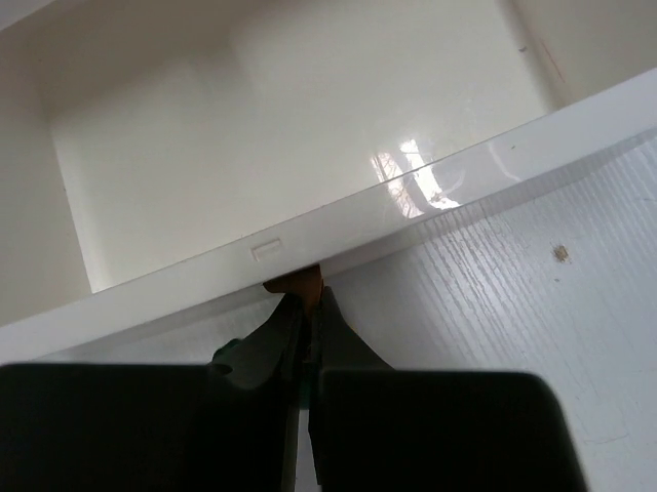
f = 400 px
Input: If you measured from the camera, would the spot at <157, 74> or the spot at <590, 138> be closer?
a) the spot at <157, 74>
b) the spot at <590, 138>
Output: b
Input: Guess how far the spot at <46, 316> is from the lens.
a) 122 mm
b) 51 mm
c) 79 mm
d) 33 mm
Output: a
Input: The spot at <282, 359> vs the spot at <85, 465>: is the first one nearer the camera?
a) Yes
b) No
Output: b
